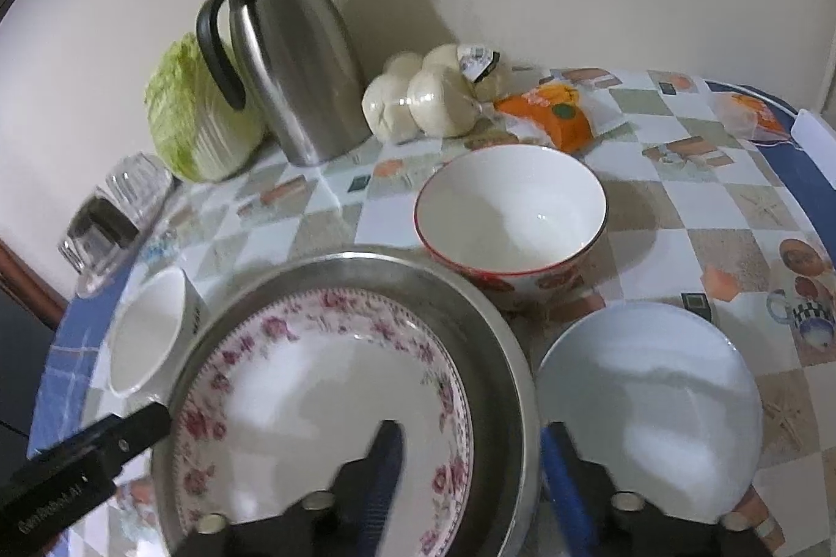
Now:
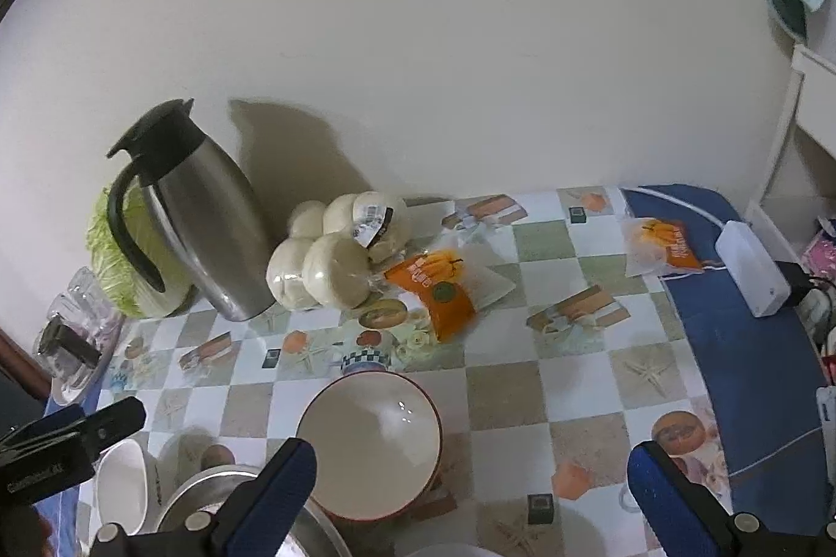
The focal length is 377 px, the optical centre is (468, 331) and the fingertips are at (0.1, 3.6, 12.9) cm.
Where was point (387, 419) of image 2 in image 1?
[529, 201]
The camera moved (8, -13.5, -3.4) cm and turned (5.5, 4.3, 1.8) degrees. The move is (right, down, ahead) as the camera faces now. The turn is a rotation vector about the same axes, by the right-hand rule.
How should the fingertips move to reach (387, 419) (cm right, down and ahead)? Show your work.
Same point in image 1: (529, 201)
Lens distortion: small
Corrected for the turn = (529, 201) rotated by (-5.5, -4.3, -1.8) degrees = (496, 240)
Parallax in y = 240 − 419 = -179 px
Pixels from centre = 240 − 331 = -91 px
Depth = (focal length × move down − pixels from centre × move ahead) ÷ parallax = (377 × (-13.5) − (-91) × (-3.4)) ÷ (-179) = (-5089.5 − 309.4) ÷ (-179) = -5398.9 ÷ (-179) = 30.2 cm
Right of the camera ≈ -6.8 cm
Down from the camera ≈ 7.4 cm
From the fingertips = (right, down, depth) − fingertips = (-6.8, 7.4, 30.2) − (0.1, 3.6, 12.9) = (-6.9, 3.8, 17.3) cm
Between the fingers? no
